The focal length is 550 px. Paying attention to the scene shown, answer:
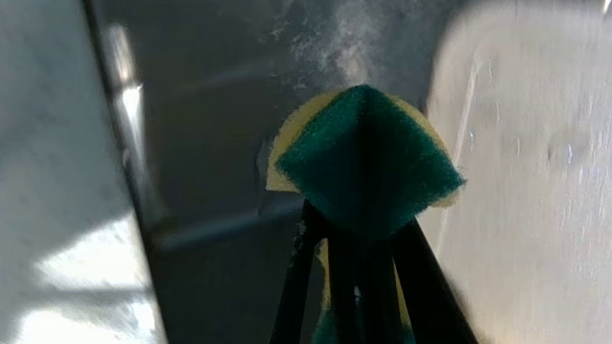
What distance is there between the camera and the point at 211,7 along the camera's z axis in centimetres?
20.1

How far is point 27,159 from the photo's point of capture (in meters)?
0.179

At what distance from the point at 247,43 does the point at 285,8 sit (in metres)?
0.020

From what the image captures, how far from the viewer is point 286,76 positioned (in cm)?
22.0

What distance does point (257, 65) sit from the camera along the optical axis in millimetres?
214

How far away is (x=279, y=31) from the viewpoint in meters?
0.215

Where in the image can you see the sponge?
(365, 153)

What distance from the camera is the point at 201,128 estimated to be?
0.208 metres

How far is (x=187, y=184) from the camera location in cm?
20.9

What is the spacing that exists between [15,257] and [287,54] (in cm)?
12.2

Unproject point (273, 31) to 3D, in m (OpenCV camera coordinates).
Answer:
(-0.012, -0.053, 0.214)

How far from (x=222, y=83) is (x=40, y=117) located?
0.064 meters

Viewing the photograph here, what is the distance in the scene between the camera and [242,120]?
0.705ft

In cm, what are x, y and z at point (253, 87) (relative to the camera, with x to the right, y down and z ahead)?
(-2.0, -3.2, 21.5)
